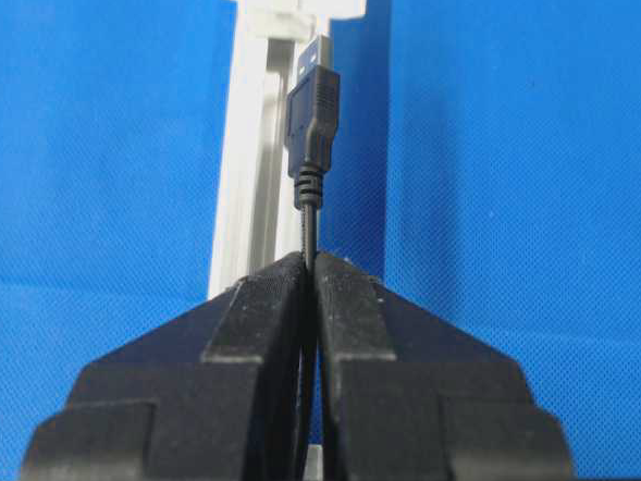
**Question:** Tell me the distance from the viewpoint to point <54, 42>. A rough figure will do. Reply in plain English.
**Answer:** The distance from the camera to point <54, 42> is 0.24 m.

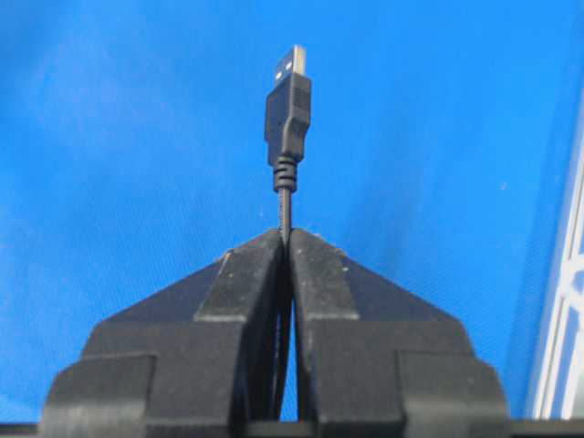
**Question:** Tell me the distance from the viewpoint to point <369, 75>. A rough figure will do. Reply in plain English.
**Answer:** The distance from the camera to point <369, 75> is 0.25 m.

